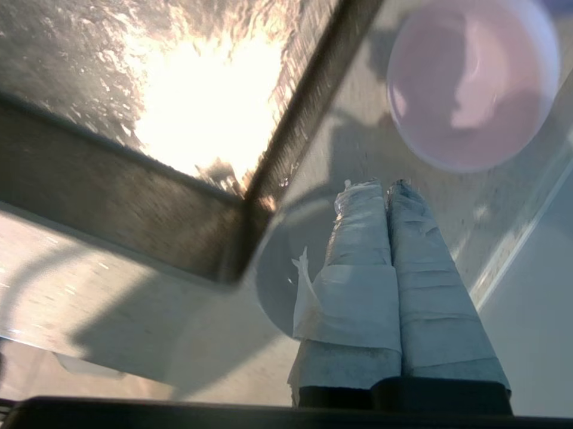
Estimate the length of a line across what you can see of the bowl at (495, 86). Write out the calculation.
Actual span ≈ 12.4 cm
Endpoints: (387, 86), (558, 86)
Apparent span = 558 - 387 = 171 px
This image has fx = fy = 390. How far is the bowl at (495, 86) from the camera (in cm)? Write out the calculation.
Distance = focal length × actual span / apparent span = 390 × 12.4 / 171 = 28.3 cm
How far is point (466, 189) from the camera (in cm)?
32.0
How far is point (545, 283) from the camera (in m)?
0.289
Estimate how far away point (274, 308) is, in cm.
32.9
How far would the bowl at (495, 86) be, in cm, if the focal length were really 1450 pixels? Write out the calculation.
Distance = focal length × actual span / apparent span = 1450 × 12.4 / 171 = 105.1 cm
